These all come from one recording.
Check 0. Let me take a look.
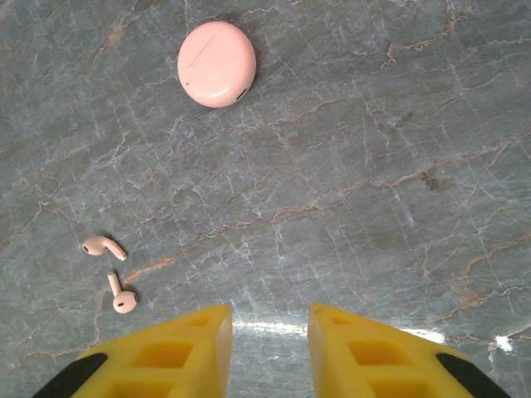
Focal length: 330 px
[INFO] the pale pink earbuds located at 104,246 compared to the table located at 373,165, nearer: The table.
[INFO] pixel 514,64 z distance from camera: 158 millimetres.
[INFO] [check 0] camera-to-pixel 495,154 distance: 163 millimetres.
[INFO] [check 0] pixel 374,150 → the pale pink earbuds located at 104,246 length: 205 millimetres.
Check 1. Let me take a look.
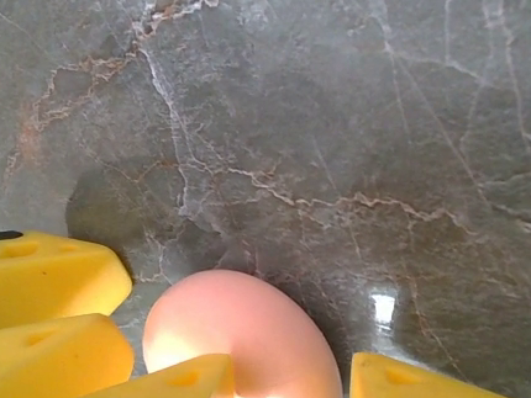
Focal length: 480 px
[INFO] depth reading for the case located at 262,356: 95 millimetres.
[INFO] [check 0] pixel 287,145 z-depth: 198 millimetres.
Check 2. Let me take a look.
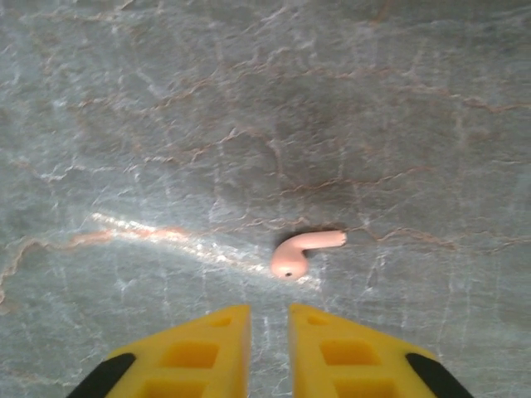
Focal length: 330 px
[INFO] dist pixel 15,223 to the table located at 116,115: 71 millimetres.
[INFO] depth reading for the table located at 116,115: 126 millimetres.
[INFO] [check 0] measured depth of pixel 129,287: 247 millimetres.
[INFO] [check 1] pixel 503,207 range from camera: 75 millimetres.
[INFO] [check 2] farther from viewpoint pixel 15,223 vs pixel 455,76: Pixel 15,223.
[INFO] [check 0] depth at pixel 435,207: 174 millimetres.
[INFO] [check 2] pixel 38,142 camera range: 132 millimetres.
